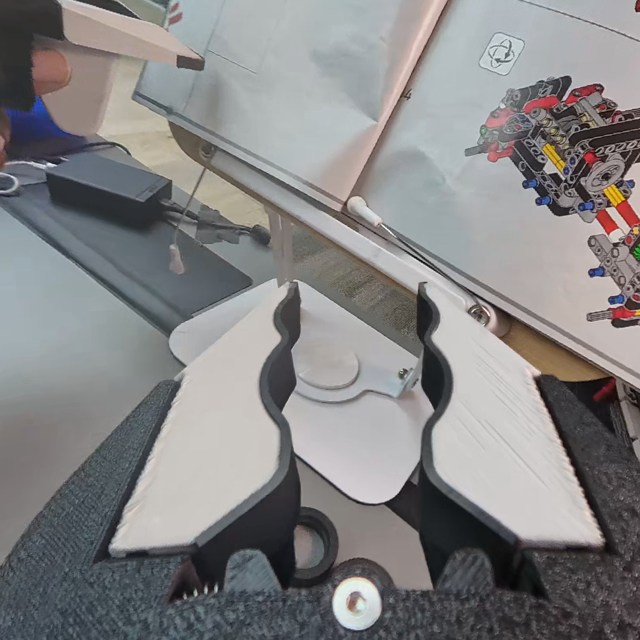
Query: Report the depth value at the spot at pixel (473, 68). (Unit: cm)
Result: around 20.0 centimeters
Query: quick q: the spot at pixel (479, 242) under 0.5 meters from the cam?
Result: yep
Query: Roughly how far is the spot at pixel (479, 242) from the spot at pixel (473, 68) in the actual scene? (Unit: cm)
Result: around 8.2 centimeters
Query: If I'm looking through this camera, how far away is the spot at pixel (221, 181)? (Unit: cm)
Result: around 210.9 centimeters
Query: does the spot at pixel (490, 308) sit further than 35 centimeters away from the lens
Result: nope
